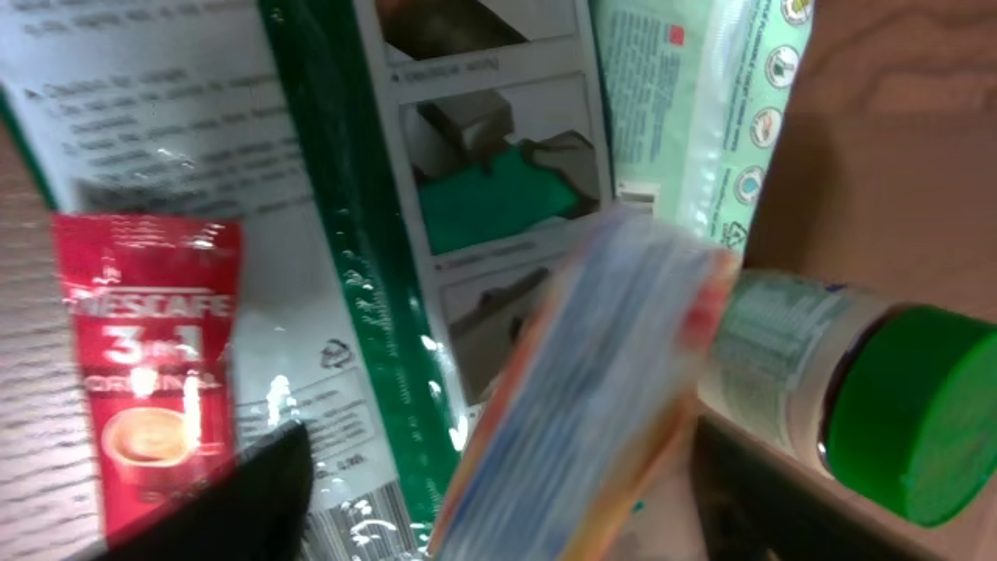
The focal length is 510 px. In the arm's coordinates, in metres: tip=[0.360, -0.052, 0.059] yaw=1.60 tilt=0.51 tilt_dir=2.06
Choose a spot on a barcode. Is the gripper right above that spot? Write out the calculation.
Barcode: pixel (362, 530)
Spot straight below the gripper: (411, 370)
Error right in the picture: about -0.016 m
Error up in the picture: about -0.052 m
Picture right, in the arm's axes = (cos(yaw), sin(yaw)) = (cos(1.60), sin(1.60)) = (-0.029, 1.000)
Picture up, in the arm's axes = (-sin(yaw), cos(yaw)) = (-1.000, -0.029)
Move = error right * picture right + error up * picture up = -0.016 * (-0.029, 1.000) + (-0.052) * (-1.000, -0.029) = (0.052, -0.014) m
Target = tip + move = (0.360, -0.052) + (0.052, -0.014) = (0.412, -0.066) m
Distance to move = sqrt(0.052^2 + (-0.014)^2) = 0.054 m
Lined up (within 0.02 m)? 0.054 >= 0.02, so no
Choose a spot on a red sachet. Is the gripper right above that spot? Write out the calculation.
Red sachet: pixel (147, 265)
Spot straight below the gripper: (411, 370)
Error right in the picture: about -0.057 m
Error up in the picture: about 0.034 m
Picture right, in the arm's axes = (cos(yaw), sin(yaw)) = (cos(1.60), sin(1.60)) = (-0.029, 1.000)
Picture up, in the arm's axes = (-sin(yaw), cos(yaw)) = (-1.000, -0.029)
Move = error right * picture right + error up * picture up = -0.057 * (-0.029, 1.000) + 0.034 * (-1.000, -0.029) = (-0.032, -0.058) m
Target = tip + move = (0.360, -0.052) + (-0.032, -0.058) = (0.328, -0.110) m
Distance to move = sqrt((-0.032)^2 + (-0.058)^2) = 0.066 m
Lined up (within 0.02 m)? 0.066 >= 0.02, so no
